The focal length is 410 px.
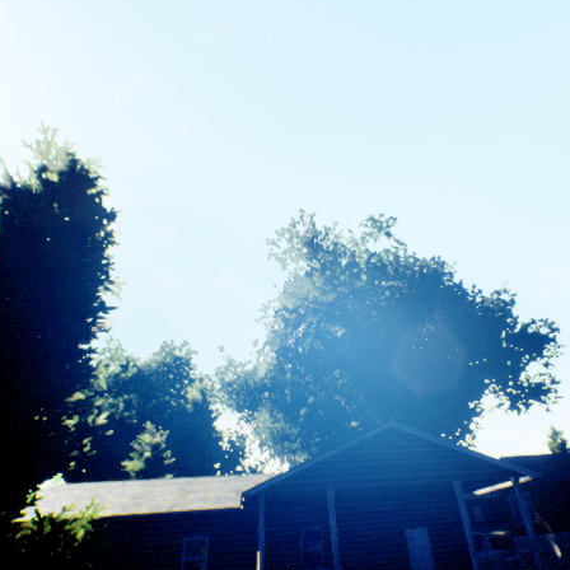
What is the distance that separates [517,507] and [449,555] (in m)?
19.9

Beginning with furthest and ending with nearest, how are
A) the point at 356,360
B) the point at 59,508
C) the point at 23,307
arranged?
the point at 356,360
the point at 59,508
the point at 23,307

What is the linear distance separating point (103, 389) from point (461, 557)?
61.7 metres

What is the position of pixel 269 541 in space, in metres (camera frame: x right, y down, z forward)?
(-0.63, 11.31, 17.60)

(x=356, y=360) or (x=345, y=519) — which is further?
(x=356, y=360)

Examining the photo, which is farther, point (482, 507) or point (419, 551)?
point (482, 507)

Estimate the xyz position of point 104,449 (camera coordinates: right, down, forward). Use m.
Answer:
(-22.51, 21.05, 52.79)

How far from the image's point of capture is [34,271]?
9.09 meters

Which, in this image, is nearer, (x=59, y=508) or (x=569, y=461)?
(x=59, y=508)

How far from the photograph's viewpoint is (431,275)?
125 feet

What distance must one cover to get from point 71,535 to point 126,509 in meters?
9.09

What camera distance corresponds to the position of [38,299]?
10.2 meters

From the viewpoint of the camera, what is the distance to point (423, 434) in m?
15.4

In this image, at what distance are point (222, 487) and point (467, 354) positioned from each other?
2630 cm

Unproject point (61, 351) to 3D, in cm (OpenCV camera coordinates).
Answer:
(-504, 156, 968)

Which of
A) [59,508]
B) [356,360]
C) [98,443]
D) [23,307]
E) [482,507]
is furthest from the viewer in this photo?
[98,443]

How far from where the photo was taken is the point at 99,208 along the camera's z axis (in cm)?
1157

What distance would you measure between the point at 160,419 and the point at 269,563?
4373 cm

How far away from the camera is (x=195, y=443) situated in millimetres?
55401

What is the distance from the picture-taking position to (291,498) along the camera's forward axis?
1614 cm

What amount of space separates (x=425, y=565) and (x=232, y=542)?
8.78 metres

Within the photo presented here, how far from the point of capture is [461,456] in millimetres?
15510

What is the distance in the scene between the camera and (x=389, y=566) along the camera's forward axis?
17.4 meters
